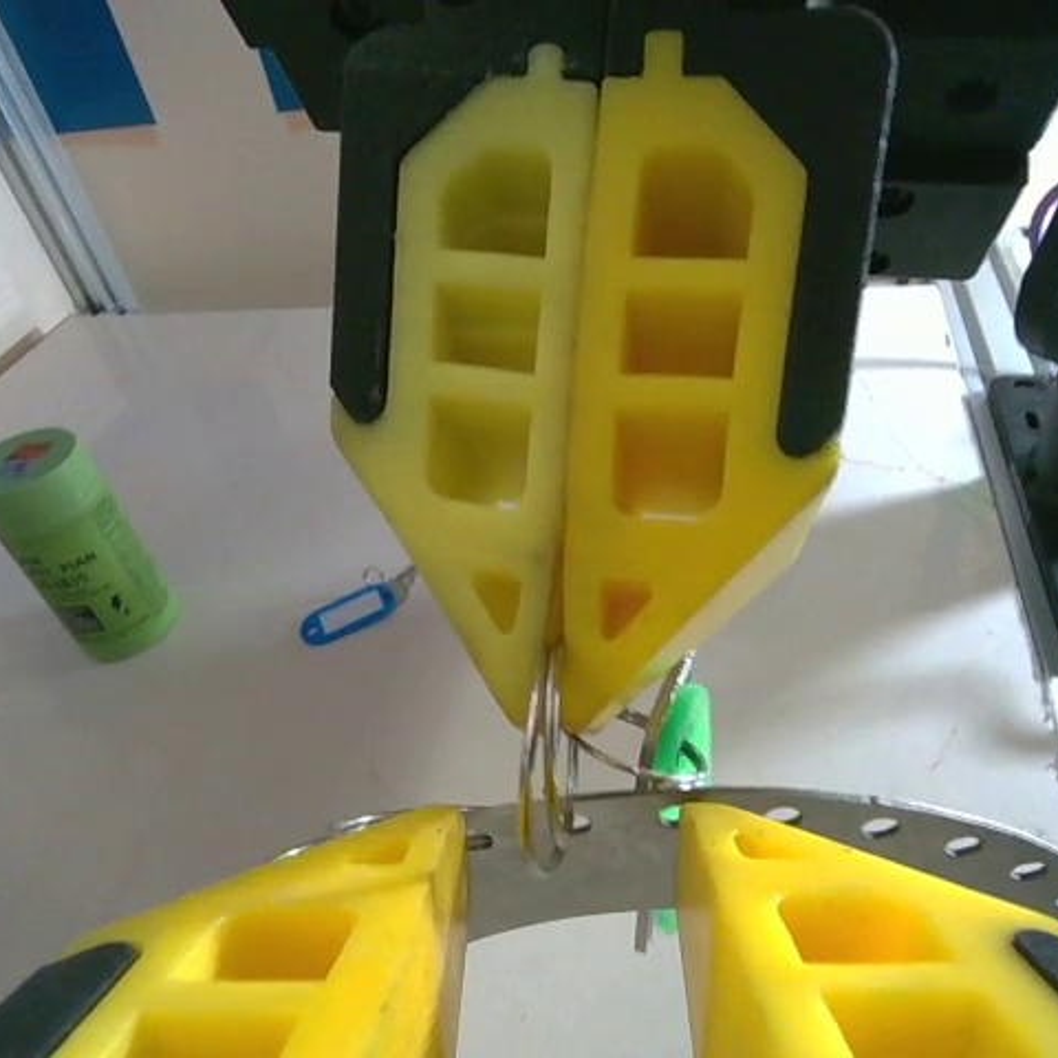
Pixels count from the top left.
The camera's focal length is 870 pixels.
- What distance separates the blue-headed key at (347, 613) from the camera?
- 0.424 meters
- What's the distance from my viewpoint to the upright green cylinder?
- 0.379 meters
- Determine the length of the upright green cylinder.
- 0.116 meters
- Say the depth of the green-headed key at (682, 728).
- 0.109 meters
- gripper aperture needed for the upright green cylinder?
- 0.050 meters
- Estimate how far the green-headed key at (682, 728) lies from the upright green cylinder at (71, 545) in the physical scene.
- 0.355 meters
